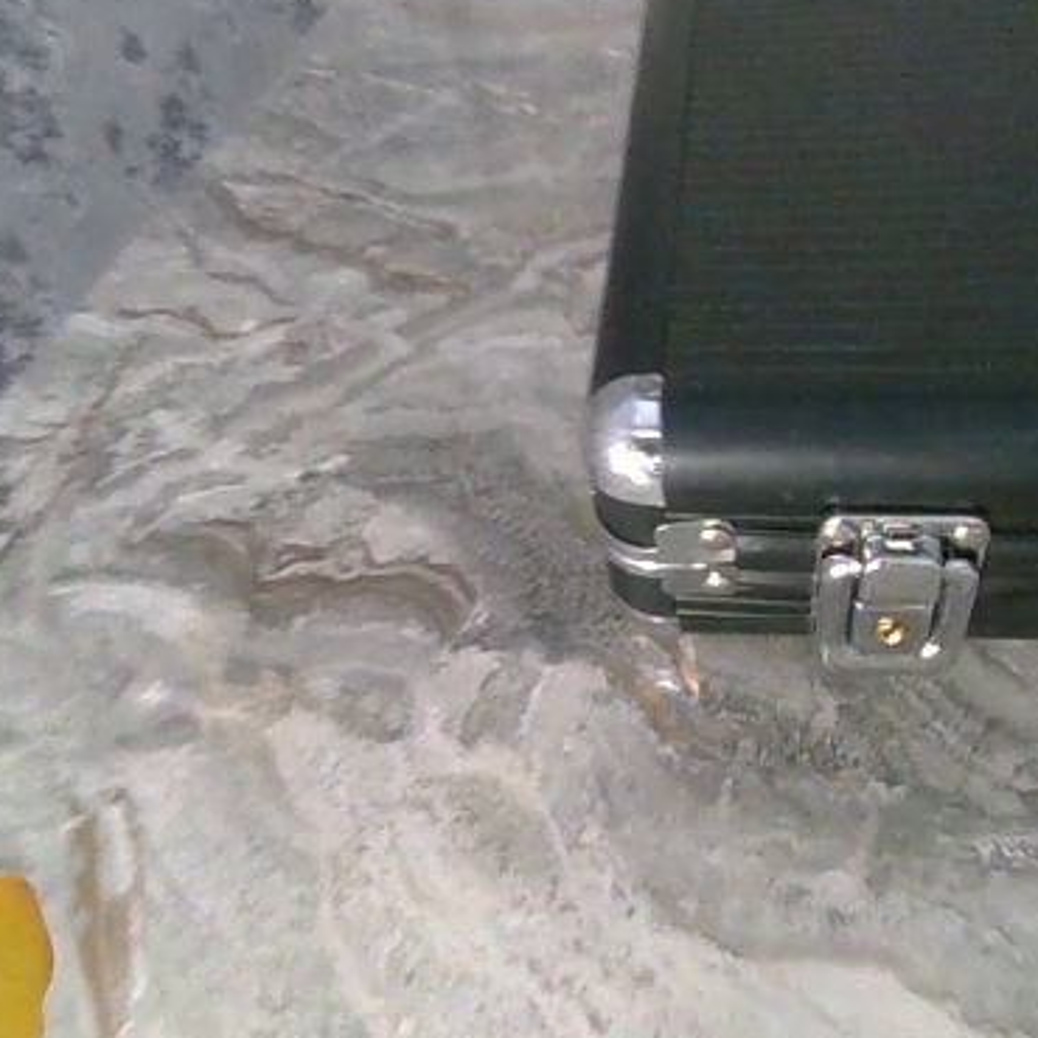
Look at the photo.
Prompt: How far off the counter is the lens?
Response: The camera is at 194 mm.

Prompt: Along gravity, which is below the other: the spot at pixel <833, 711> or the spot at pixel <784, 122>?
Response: It's the spot at pixel <833, 711>.

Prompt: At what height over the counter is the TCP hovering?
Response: I'd estimate 100 mm.

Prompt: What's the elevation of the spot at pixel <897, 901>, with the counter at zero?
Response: Its height is 0 mm.

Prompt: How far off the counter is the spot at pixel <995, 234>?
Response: Its height is 65 mm.

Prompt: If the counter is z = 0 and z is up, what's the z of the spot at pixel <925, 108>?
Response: Its height is 66 mm.

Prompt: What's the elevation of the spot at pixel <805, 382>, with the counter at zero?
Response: Its height is 64 mm.

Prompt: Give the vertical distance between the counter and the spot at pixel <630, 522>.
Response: Its height is 46 mm.

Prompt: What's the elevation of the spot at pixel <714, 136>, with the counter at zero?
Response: Its height is 65 mm.

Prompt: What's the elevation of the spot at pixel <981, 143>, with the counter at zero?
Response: Its height is 65 mm.

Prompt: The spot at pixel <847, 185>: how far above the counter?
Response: Its height is 65 mm.

